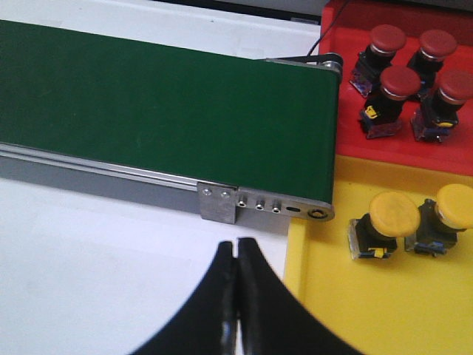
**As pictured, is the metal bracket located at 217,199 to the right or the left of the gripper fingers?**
left

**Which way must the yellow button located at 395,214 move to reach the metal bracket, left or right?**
left

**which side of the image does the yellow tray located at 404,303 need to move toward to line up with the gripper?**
left

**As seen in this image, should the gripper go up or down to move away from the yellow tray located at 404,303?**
up

